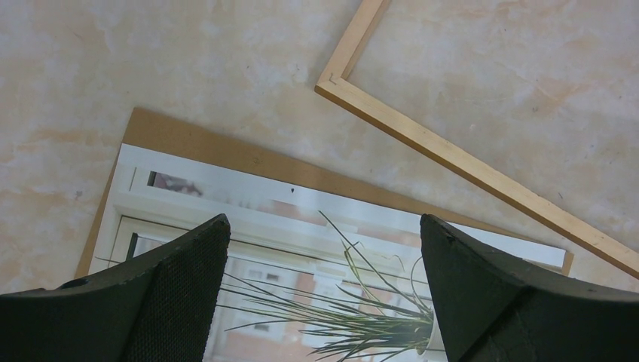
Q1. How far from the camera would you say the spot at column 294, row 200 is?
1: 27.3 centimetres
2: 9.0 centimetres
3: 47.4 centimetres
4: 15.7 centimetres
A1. 1

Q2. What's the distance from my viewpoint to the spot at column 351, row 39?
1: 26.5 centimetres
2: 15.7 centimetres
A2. 1

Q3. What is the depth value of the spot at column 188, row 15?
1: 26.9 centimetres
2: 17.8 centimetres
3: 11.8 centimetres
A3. 1

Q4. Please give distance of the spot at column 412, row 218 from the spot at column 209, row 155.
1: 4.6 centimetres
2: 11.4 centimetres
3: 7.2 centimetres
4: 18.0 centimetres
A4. 4

